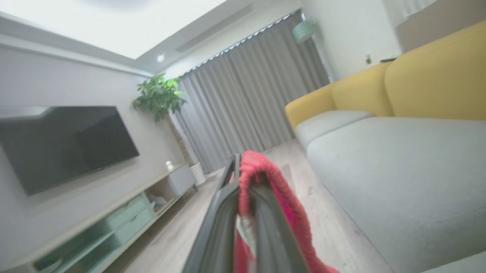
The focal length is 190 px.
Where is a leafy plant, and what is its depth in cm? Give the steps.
Pixel: (159, 101)
Edge pixels: (134, 108), (177, 88)
Apparent span = sqrt((177 - 134)^2 + (108 - 88)^2) = 47 px
Actual span ≈ 73.3 cm
Distance from the camera = focal length * actual span / apparent span = 190 * 73.3 / 47 = 296.3 cm
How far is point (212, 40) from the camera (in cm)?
338.0
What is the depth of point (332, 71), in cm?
294.0
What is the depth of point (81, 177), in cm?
172.7
